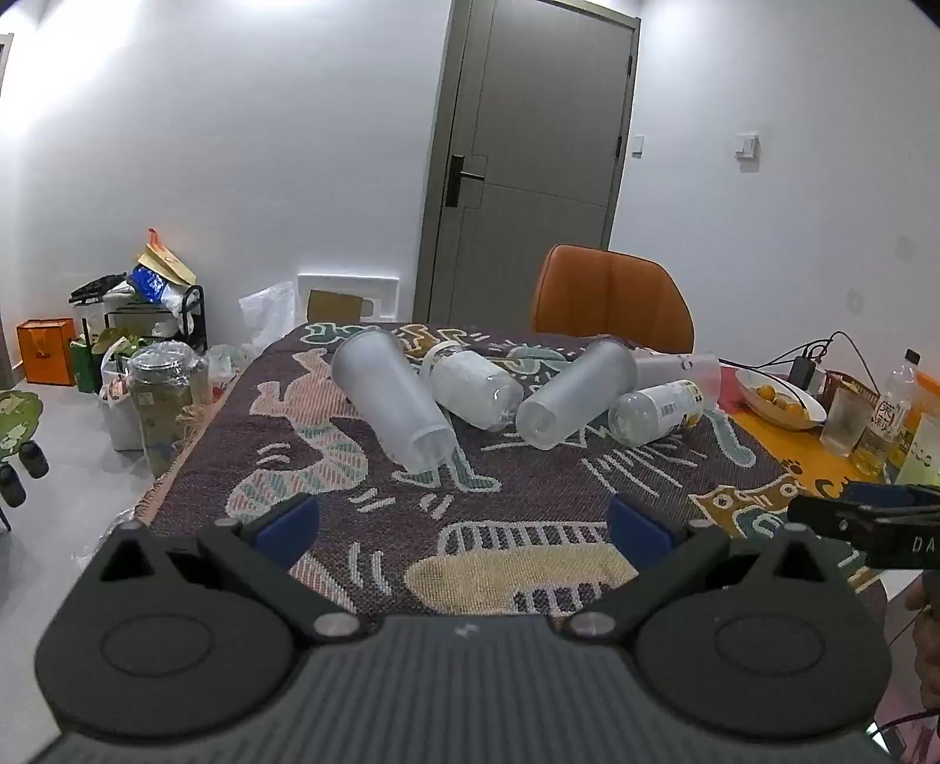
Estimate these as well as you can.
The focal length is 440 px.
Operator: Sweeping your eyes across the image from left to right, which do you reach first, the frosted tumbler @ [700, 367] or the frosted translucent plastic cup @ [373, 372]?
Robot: The frosted translucent plastic cup
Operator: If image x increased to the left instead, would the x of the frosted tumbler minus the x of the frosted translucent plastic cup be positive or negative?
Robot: Negative
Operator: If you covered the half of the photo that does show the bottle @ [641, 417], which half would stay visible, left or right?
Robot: Left
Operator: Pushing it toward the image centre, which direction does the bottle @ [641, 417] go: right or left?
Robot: Left
